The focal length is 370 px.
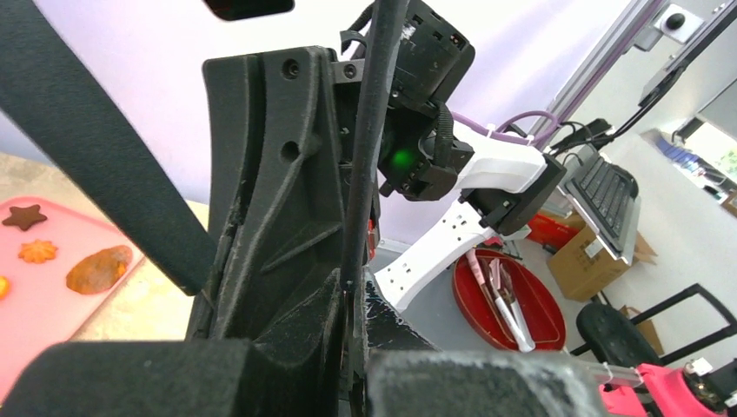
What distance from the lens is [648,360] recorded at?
4.073 ft

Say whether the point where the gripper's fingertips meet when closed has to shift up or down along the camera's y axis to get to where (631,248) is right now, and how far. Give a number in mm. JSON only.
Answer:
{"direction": "down", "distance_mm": 39}

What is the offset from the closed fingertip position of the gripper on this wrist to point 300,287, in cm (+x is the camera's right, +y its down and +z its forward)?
(-2.5, 0.9, 1.8)

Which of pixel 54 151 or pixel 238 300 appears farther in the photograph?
pixel 238 300

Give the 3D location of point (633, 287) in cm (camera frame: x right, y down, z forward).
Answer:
(168.7, 49.4, 240.7)

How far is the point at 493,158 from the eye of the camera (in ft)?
1.261

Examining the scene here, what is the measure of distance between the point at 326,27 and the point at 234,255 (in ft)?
1.770

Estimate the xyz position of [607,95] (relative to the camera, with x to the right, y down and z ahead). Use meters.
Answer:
(1.464, -0.730, 2.325)

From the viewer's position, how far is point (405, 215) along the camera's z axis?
2.872 ft

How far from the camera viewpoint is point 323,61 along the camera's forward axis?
15.2cm

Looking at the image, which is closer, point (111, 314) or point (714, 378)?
point (111, 314)

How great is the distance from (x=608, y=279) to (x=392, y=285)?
239.6cm

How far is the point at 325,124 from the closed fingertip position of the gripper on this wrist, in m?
0.064

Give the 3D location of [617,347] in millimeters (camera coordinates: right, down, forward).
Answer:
(844, 468, 1282)

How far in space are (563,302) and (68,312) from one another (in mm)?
2613

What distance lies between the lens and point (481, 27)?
1.916ft

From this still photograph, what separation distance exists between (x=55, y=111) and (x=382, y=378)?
8.9 cm

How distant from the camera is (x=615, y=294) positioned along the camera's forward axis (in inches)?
98.26

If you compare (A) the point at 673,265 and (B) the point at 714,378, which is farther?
(A) the point at 673,265

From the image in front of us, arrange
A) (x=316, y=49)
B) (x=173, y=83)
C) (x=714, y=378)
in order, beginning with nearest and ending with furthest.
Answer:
1. (x=316, y=49)
2. (x=173, y=83)
3. (x=714, y=378)

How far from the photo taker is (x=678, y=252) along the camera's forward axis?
7.314 feet

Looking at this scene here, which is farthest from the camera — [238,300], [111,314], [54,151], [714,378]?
[714,378]

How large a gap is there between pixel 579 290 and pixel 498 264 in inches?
73.58

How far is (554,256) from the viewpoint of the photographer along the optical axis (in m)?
2.711

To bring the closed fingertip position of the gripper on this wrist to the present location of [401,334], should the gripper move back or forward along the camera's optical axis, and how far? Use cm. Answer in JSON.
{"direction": "back", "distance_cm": 6.7}

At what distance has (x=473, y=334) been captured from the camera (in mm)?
799

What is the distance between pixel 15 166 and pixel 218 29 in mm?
437
